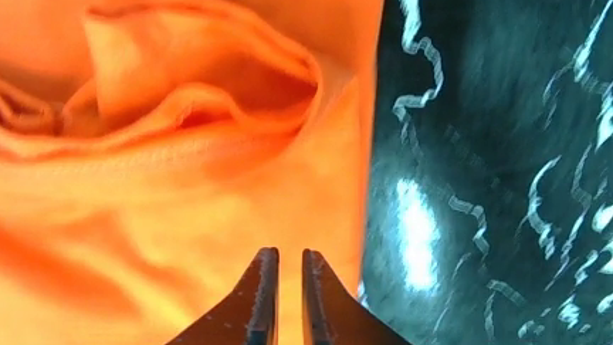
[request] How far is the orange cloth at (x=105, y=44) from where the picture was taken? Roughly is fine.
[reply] 18 centimetres
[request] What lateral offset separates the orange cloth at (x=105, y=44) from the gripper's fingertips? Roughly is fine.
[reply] left 6 centimetres
